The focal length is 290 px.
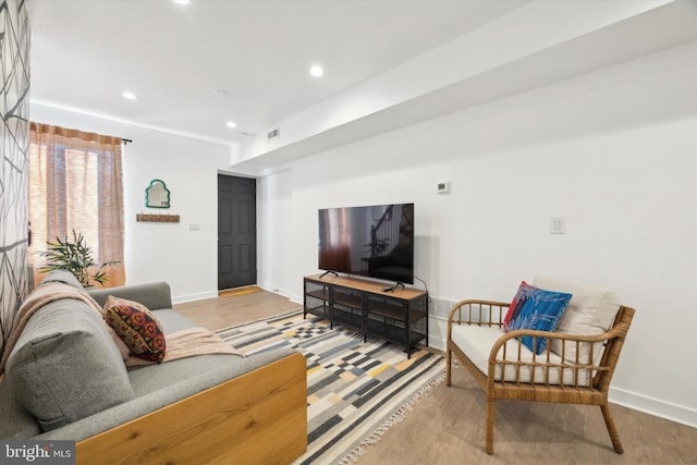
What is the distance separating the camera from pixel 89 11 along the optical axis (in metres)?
1.89

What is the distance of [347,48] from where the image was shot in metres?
2.26

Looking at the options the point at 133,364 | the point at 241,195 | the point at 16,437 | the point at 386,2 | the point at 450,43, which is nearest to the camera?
the point at 16,437

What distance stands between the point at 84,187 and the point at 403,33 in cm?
402

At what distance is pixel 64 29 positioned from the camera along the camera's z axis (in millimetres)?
2061

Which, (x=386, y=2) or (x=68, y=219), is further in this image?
(x=68, y=219)

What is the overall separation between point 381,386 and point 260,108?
3.14 meters

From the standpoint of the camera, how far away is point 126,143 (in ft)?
12.8

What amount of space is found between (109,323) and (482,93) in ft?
9.62

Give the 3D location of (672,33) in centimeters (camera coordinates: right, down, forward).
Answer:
(185, -114, 165)

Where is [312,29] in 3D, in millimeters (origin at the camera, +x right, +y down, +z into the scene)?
(-262, -1454, 2066)

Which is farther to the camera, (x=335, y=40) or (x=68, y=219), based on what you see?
(x=68, y=219)

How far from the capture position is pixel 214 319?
3621 millimetres

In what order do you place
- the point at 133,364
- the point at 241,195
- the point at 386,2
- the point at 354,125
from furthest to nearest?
the point at 241,195
the point at 354,125
the point at 386,2
the point at 133,364

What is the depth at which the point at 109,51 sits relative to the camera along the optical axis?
2.31 m

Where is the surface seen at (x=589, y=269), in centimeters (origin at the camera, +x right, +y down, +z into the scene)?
(171, 26, 204)

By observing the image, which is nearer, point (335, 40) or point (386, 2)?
point (386, 2)

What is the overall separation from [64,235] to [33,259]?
0.36 meters

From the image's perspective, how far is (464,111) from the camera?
2.63 meters

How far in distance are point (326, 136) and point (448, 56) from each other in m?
1.56

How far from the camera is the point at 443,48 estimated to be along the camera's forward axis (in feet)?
7.19

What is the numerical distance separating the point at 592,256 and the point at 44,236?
5.25 m

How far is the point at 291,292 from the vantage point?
181 inches
